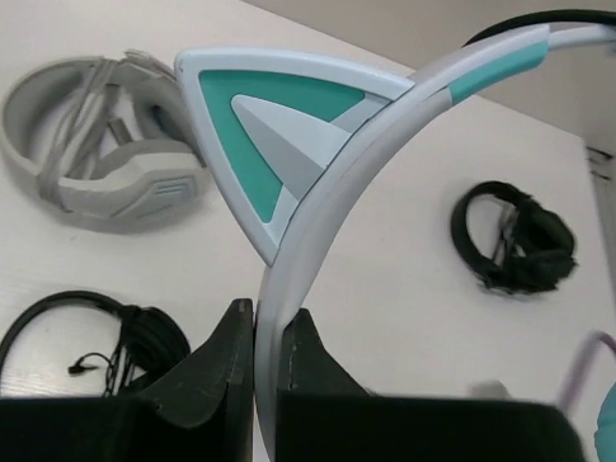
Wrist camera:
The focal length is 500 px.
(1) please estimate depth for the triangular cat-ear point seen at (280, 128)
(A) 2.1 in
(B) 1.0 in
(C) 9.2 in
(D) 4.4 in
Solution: D
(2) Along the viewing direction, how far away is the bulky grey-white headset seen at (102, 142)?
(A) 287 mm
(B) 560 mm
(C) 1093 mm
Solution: B
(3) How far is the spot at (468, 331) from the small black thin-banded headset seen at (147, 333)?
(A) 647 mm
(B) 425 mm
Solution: B
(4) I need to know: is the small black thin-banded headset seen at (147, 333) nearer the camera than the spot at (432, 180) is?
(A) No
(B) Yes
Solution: B
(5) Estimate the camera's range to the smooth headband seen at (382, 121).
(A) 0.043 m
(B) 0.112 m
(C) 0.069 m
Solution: B
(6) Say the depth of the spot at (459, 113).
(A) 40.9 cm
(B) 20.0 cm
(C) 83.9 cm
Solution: C
